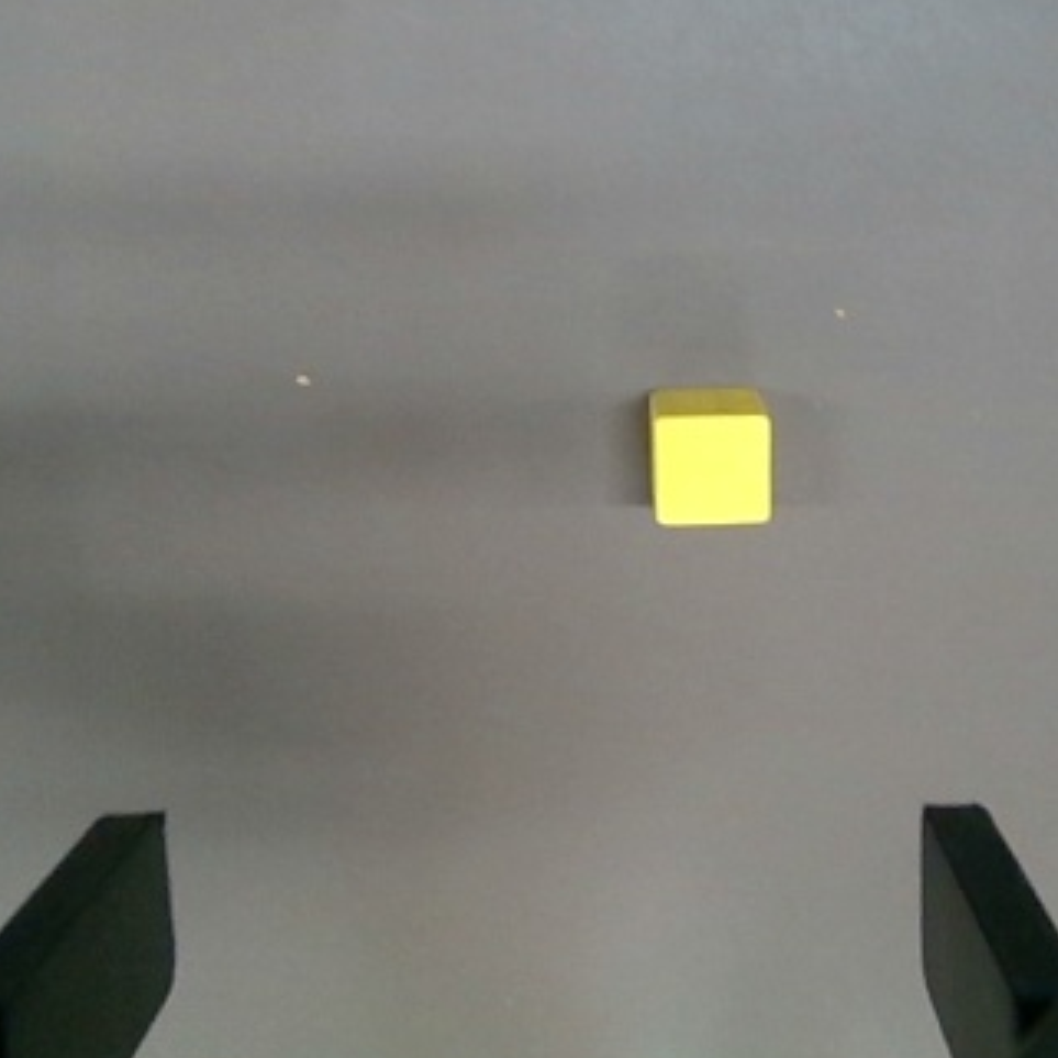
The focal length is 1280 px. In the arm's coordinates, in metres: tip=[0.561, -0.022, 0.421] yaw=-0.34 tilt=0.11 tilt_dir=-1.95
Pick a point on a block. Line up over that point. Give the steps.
Block: at (706, 459)
Going straight down, the gripper lands at: (600, 289)
Gap right in the image ≈ 0.046 m
Gap up in the image ≈ -0.067 m
Image right, in the arm's axes = (cos(yaw), sin(yaw)) = (cos(-0.34), sin(-0.34)) = (0.943, -0.333)
Image up, in the arm's axes = (-sin(yaw), cos(yaw)) = (0.333, 0.943)
Move = gap right × image right + gap up × image up = 0.046 × (0.943, -0.333) + (-0.067) × (0.333, 0.943) = (0.021, -0.078) m
Target = tip + move = (0.561, -0.022) + (0.021, -0.078) = (0.582, -0.100) m
Length of the move = √(0.021² + (-0.078)²) = 0.081 m
Lined up already (within 0.02 m)? 0.081 ≥ 0.02, so no
